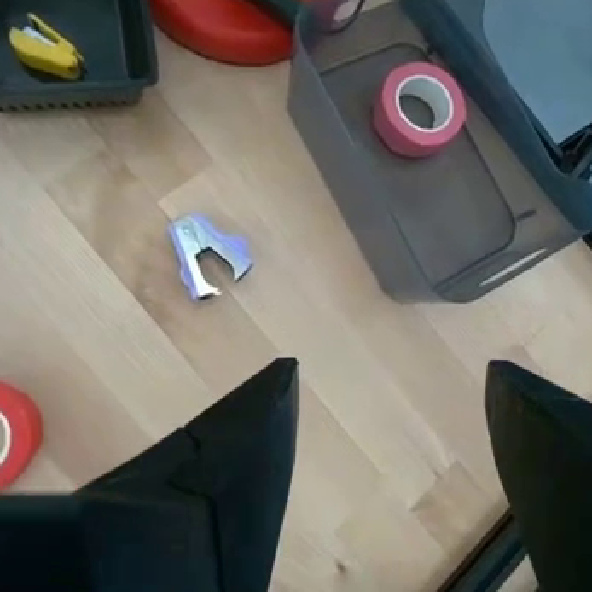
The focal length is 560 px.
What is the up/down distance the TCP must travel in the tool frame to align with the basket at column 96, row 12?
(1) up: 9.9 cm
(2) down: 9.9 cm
1
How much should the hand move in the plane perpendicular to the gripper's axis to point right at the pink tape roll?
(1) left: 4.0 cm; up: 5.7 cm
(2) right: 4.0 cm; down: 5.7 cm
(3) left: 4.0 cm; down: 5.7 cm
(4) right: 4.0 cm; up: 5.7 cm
4
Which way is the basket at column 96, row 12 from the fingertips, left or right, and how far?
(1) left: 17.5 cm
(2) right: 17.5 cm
1
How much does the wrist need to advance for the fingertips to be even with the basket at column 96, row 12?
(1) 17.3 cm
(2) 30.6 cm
2
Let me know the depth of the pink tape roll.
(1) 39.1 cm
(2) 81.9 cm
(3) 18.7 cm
1
